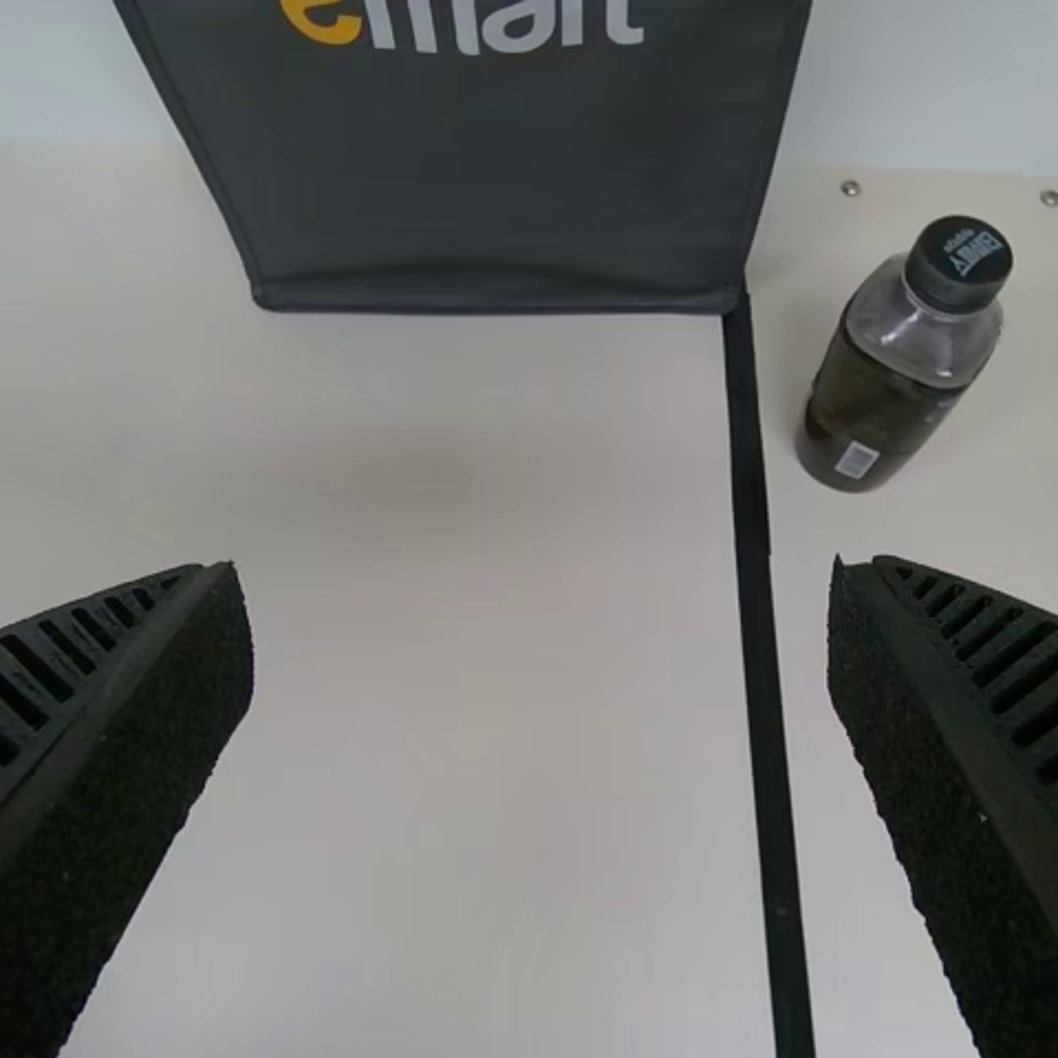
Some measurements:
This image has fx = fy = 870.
Could you tell me the width of the dark cap at x=959, y=263?
A) 3.8 cm
B) 7.3 cm
A)
Say the depth of the dark cap at x=959, y=263.
A) 17.1 cm
B) 35.0 cm
C) 8.4 cm
B)
